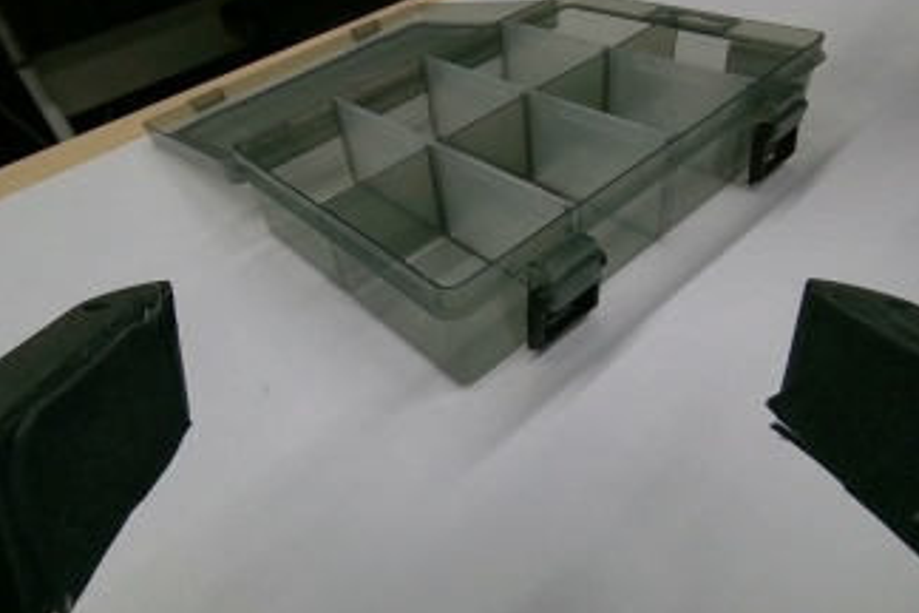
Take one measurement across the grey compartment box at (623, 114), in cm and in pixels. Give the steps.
Real size ≈ 21.5 cm
Edges: (302, 253), (815, 32)
Apparent size = √((815 - 302)² + (253 - 32)²) = 559 px
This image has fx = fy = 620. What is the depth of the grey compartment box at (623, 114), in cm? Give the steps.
Distance from the camera = focal length · real size / apparent size = 620 · 21.5 / 559 = 23.8 cm
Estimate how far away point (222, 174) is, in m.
0.303
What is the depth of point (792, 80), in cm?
22.4
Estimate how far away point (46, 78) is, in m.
1.386
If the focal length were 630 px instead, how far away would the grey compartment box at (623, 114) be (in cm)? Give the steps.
Distance from the camera = focal length · real size / apparent size = 630 · 21.5 / 559 = 24.2 cm
